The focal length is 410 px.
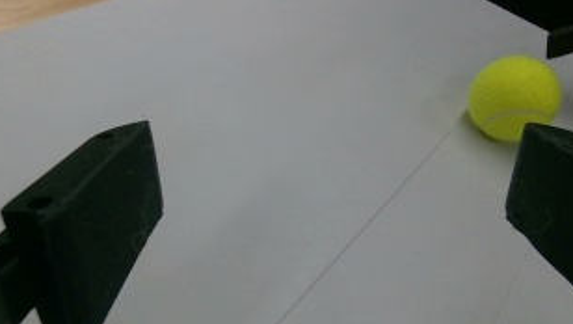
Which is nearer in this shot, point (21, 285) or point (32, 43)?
point (21, 285)

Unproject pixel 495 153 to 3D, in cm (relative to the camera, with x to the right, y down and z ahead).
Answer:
(17.1, -0.7, 32.0)

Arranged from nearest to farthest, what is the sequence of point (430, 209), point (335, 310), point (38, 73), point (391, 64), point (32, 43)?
point (335, 310)
point (430, 209)
point (38, 73)
point (32, 43)
point (391, 64)

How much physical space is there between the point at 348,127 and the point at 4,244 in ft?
0.87

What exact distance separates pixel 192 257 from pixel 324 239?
77mm

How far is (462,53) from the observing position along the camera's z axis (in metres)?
0.41

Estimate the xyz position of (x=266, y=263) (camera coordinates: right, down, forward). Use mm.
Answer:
(-11, 57, 226)

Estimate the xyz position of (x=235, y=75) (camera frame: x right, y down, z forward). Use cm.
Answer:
(-4.0, -6.9, 32.9)

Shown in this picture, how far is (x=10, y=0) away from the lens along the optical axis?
384mm

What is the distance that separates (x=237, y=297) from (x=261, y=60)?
208 mm

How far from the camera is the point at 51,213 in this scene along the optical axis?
6.3 centimetres

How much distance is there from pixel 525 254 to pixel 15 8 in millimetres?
464

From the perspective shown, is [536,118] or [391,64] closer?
[536,118]

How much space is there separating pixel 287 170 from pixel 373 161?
2.58 inches

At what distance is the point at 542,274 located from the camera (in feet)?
0.82

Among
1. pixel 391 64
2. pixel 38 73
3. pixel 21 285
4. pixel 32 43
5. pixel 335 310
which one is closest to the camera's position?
pixel 21 285

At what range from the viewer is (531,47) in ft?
1.48

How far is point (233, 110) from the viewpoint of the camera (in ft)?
0.99

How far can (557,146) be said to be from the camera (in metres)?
0.08

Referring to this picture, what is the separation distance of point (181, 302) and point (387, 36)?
0.33 meters

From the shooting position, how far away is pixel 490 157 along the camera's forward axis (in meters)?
0.32

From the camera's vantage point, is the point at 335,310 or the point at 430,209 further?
the point at 430,209

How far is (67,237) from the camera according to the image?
0.213 ft
